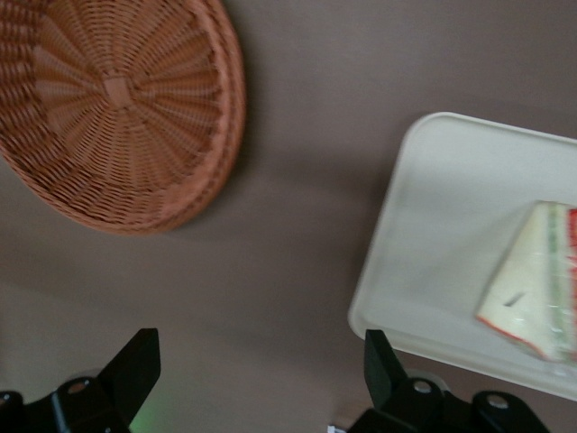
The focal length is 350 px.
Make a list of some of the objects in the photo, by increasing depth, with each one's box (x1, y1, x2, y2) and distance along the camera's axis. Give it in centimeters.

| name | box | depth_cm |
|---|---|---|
| white plastic tray | [349, 113, 577, 401] | 34.2 |
| brown wicker basket | [0, 0, 245, 234] | 37.2 |

